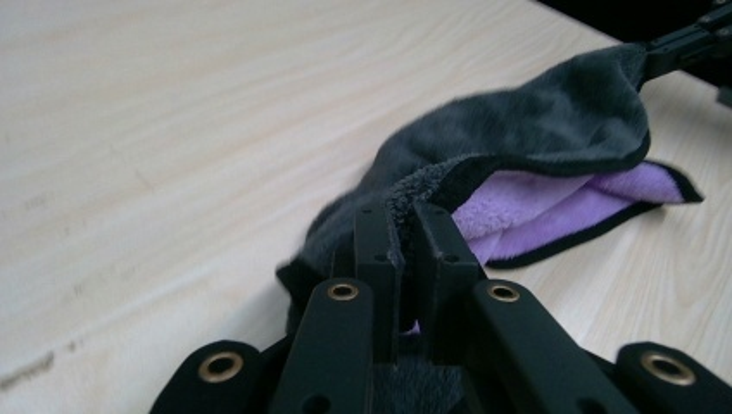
How far do you reckon the spot at pixel (335,21) is from the spot at pixel (54,194) in cm? A rough figure will do. Format: JSON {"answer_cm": 28}
How far do you reckon the spot at pixel (225,183) is from the spot at pixel (44,171) in cm? A rough figure will do. Format: JSON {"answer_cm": 9}
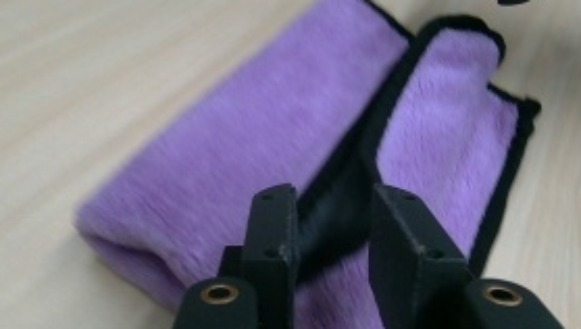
How far do you reckon the towel at pixel (269,138) is from the spot at pixel (117,244) in cm? A rough figure will do. Format: JSON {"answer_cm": 8}
How far do you reckon the spot at pixel (430,275) is from the spot at pixel (71,273) in cm? A rough figure will do. Format: JSON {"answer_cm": 15}
